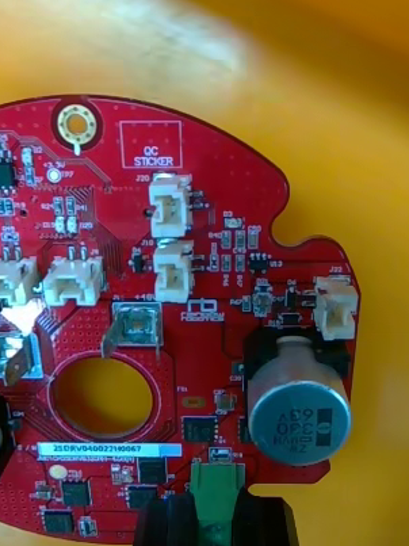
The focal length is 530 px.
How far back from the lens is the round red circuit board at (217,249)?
9.4 centimetres
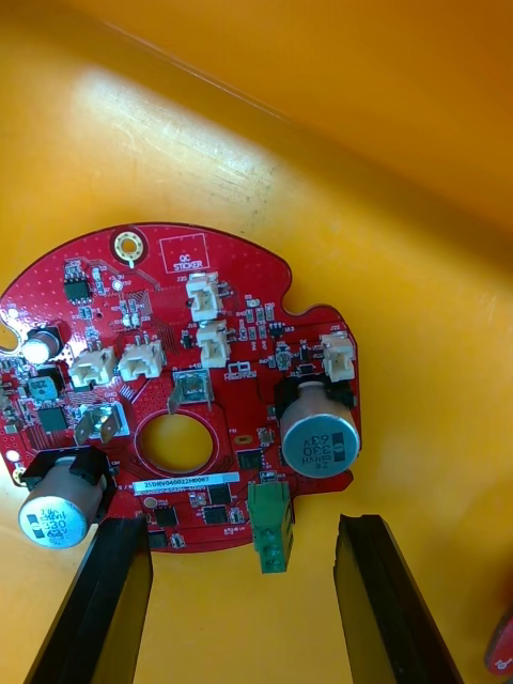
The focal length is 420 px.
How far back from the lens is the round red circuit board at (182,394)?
9.9 centimetres
